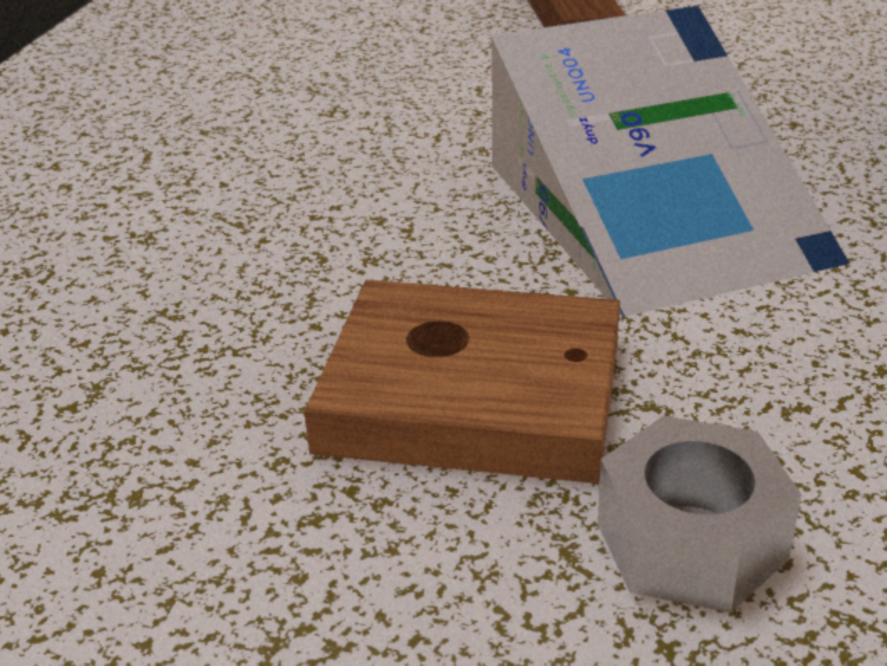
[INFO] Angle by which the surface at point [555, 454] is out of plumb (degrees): 0
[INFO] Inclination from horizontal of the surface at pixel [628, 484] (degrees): 0
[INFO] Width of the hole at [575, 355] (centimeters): 0.5
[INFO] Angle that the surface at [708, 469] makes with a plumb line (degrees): 0
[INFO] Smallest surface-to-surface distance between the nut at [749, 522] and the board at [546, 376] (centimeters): 0.7
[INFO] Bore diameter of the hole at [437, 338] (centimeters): 1.4
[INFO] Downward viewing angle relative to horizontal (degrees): 35
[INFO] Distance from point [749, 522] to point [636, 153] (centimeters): 13.9
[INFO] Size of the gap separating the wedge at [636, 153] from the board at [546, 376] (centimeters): 1.0
